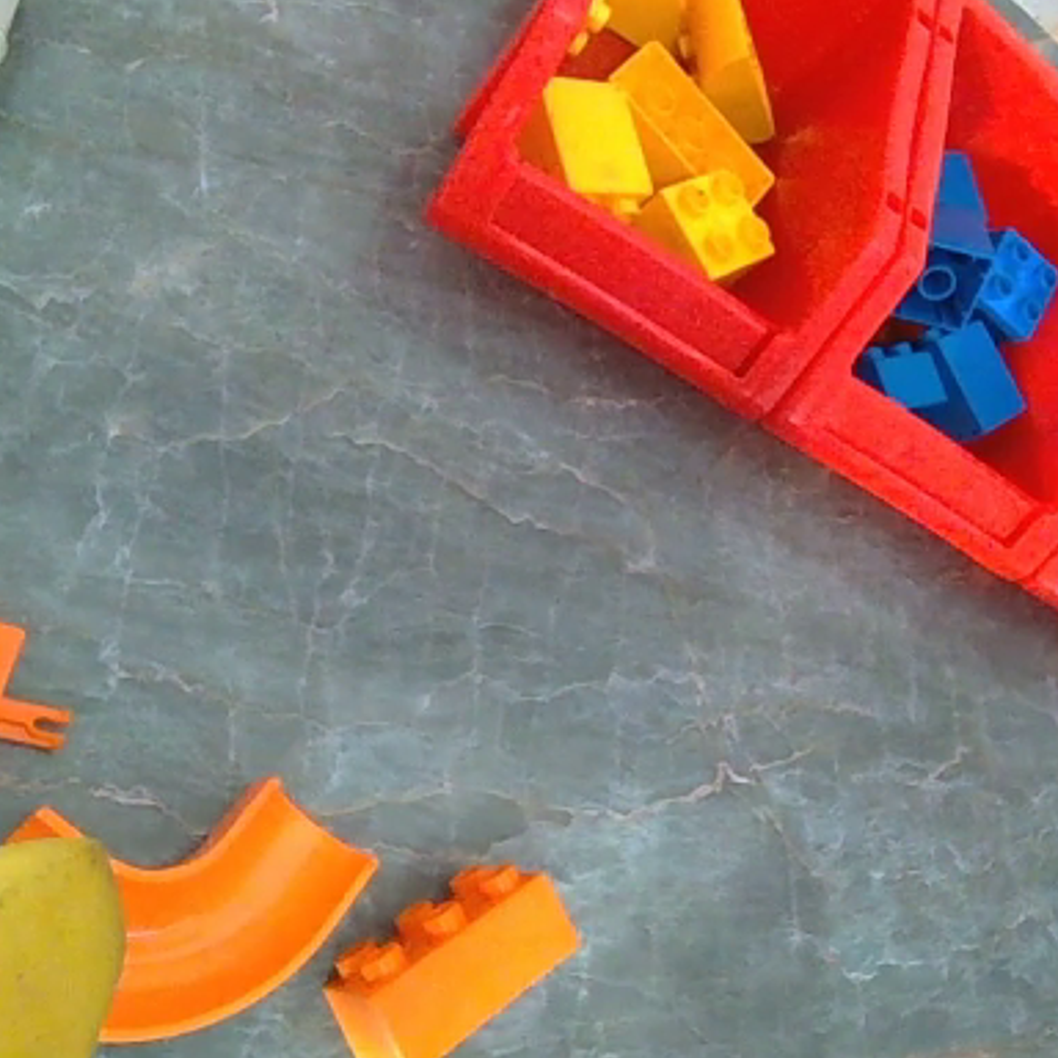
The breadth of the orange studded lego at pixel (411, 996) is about 3.1 cm.
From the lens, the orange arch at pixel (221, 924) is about 22.6 cm away.
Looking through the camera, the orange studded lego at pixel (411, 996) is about 22.7 cm away.
